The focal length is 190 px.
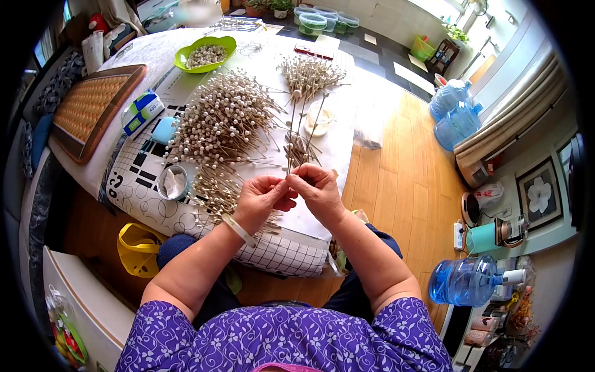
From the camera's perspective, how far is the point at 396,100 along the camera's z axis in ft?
3.91

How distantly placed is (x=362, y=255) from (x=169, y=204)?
431 mm

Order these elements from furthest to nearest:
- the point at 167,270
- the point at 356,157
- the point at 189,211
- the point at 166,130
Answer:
the point at 356,157
the point at 166,130
the point at 189,211
the point at 167,270

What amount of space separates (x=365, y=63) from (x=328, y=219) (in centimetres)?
173.7

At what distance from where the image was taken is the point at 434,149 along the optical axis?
1094 millimetres

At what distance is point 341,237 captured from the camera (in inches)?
11.89

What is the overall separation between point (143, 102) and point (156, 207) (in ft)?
1.03

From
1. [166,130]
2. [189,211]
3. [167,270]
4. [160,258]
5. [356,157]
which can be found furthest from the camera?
[356,157]

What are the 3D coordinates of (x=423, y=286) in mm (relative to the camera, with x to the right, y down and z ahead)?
(720, 573, 751)

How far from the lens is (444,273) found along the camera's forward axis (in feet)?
2.21

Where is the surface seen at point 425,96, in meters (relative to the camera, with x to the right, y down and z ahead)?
(1.265, -0.833, 1.362)

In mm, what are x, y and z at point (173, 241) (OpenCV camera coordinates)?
(-239, 116, 311)

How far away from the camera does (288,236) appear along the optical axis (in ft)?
1.31

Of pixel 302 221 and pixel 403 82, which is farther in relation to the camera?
pixel 403 82

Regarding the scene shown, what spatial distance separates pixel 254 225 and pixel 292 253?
0.14m

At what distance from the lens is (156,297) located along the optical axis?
196mm

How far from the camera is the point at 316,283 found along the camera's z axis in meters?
0.73

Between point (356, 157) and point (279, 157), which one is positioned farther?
point (356, 157)

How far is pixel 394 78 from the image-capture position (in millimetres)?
1382

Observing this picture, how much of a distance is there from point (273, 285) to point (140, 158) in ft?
2.29

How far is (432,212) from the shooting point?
3.009 feet

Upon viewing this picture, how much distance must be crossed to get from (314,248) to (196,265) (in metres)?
0.25
